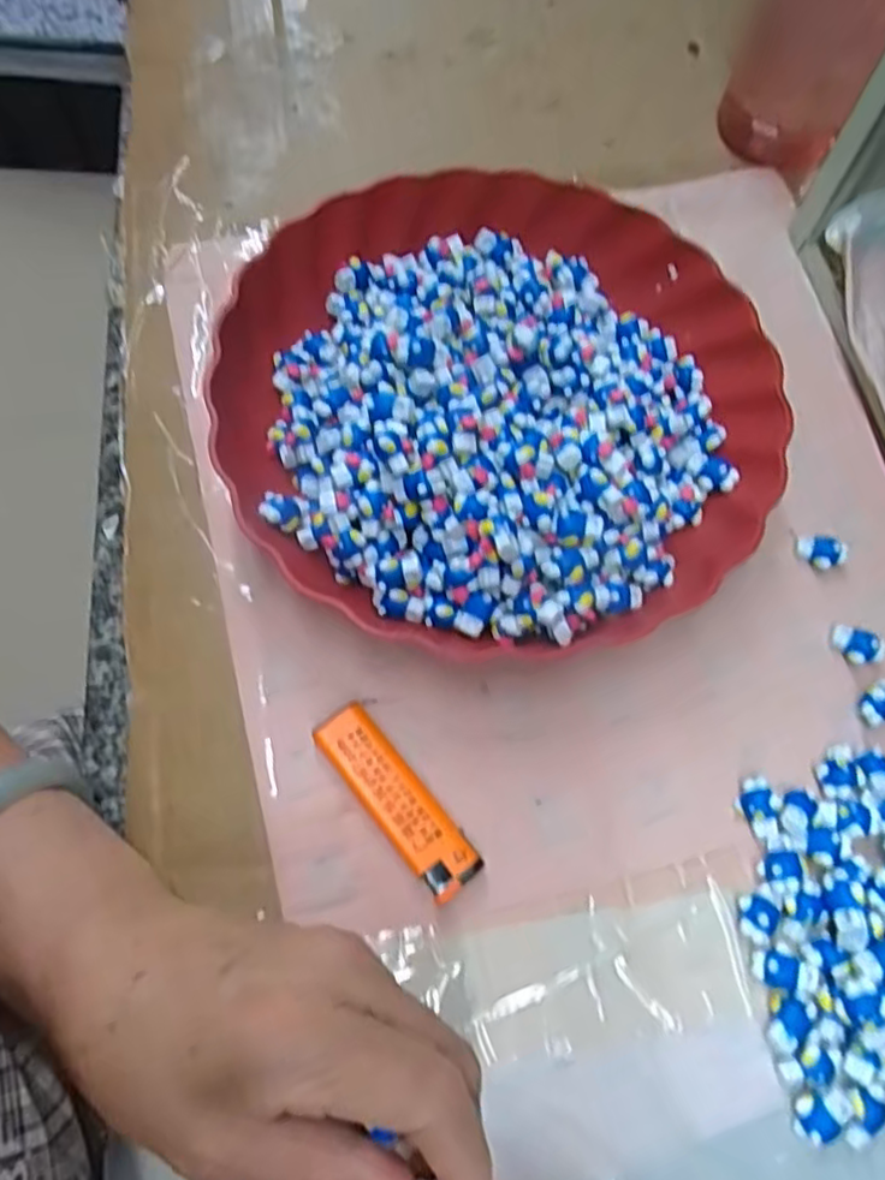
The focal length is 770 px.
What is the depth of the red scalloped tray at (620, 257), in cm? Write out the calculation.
Edges: (209, 418), (794, 418)
Actual size: about 26.5 cm
Size in pixels = 794 - 209 = 585 px
Depth = focal length * actual size / size in pixels = 770 * 26.5 / 585 = 34.9 cm
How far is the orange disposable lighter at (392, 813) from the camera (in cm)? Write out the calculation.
Edges: (330, 716), (464, 885)
Actual size: about 8.3 cm
Size in pixels = sqrt((464 - 330)^2 + (885 - 716)^2) = 216 px
Depth = focal length * actual size / size in pixels = 770 * 8.3 / 216 = 29.6 cm
